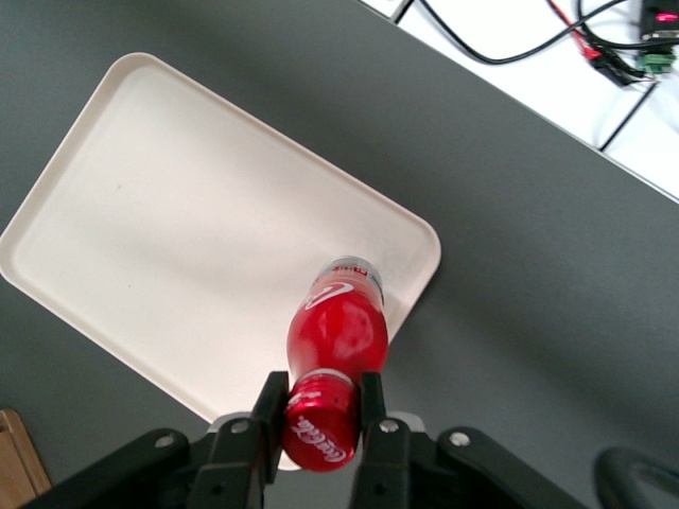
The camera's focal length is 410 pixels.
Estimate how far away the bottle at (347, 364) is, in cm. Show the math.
True size: about 4.2 cm
Edges: (288, 361), (382, 366)
Size in the image = sqrt((382 - 288)^2 + (366 - 361)^2) = 94 px
Depth = focal length * true size / size in the image = 410 * 4.2 / 94 = 18.3 cm
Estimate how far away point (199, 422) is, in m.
0.393
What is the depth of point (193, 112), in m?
0.408
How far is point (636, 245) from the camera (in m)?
0.377
